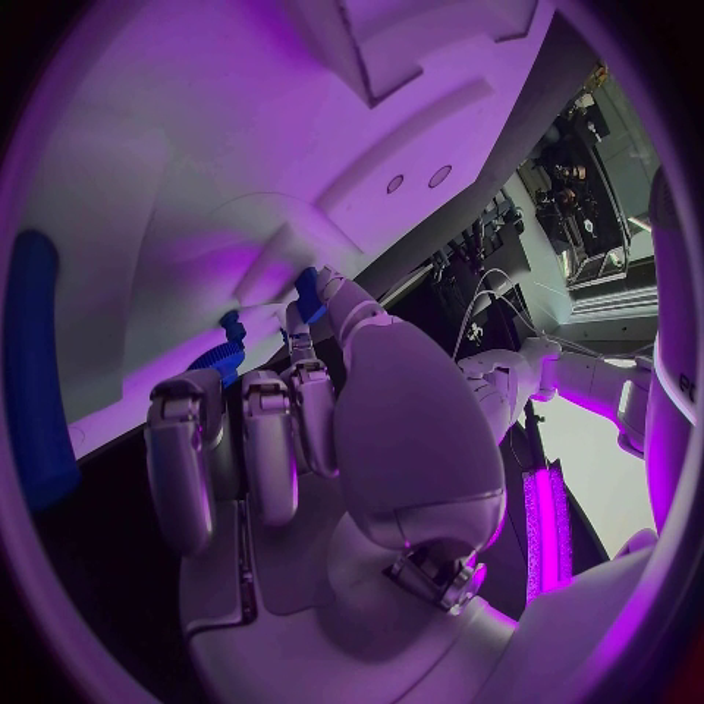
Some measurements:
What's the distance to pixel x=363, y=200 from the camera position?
10 centimeters
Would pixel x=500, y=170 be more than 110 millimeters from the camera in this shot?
yes
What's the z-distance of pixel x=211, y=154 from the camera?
4 centimeters
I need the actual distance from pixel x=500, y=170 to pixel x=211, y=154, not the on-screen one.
39 centimeters
